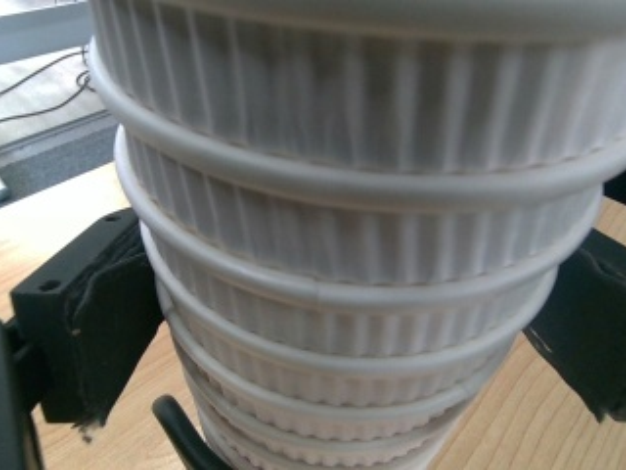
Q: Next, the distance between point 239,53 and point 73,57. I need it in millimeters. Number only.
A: 2481
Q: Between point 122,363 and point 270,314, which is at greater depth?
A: point 122,363
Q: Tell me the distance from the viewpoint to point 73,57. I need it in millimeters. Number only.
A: 2053
